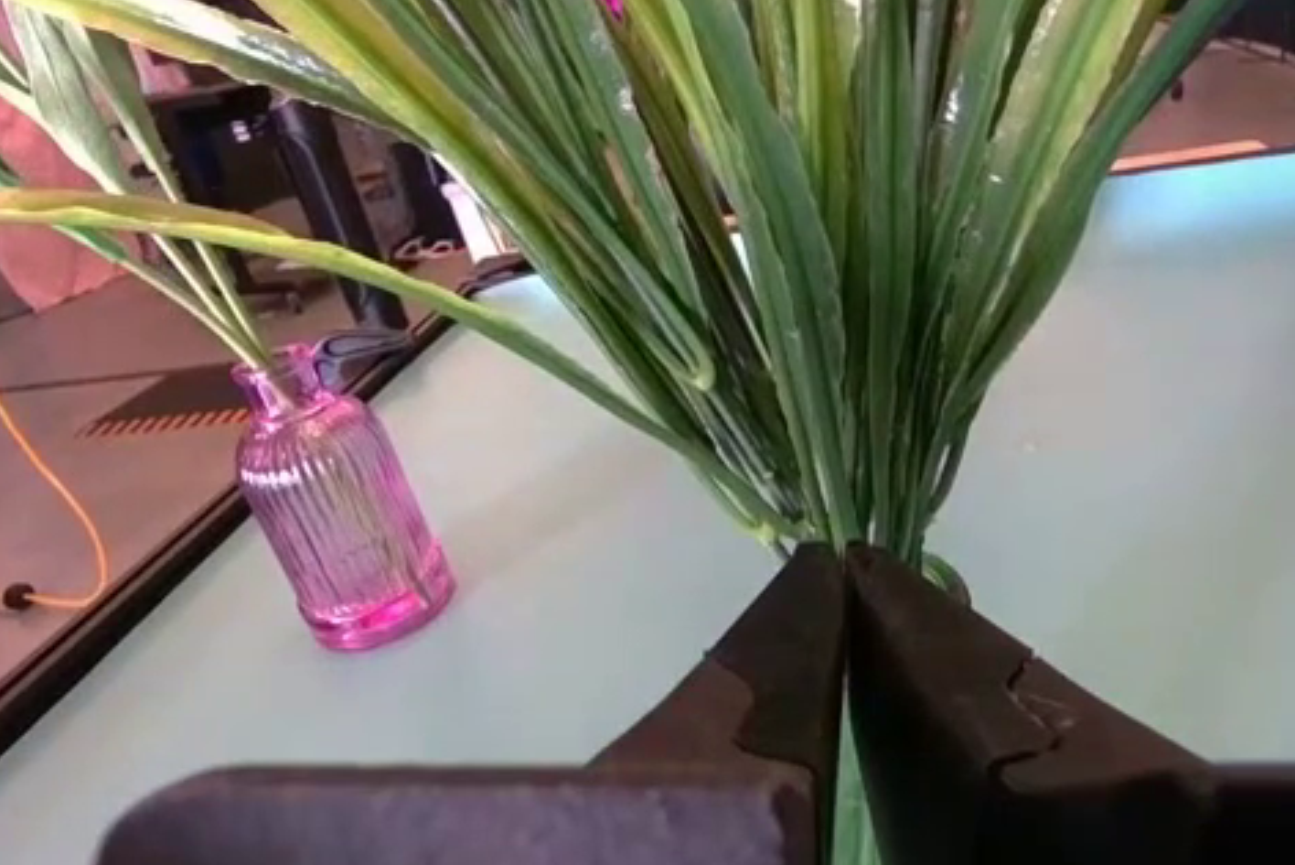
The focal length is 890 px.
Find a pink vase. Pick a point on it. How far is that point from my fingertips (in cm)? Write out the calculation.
Where the fingertips would meet: at (844, 581), depth ~ 11.0 cm
Pink vase: at (319, 468), depth ~ 35.2 cm
Forward = object depth - fingertip depth = 35.2 - 11.0 = 24.2 cm
Right of the fingertips ~ -18.6 cm
Down from the fingertips ~ -0.2 cm
Distance = sqrt(forward**2 + right**2 + down**2) = sqrt(24.2**2 + (-18.6)**2 + (-0.2)**2) = 30.5 cm
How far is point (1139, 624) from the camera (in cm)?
31.6
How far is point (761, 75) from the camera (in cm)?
9.6
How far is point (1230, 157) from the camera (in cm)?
69.0
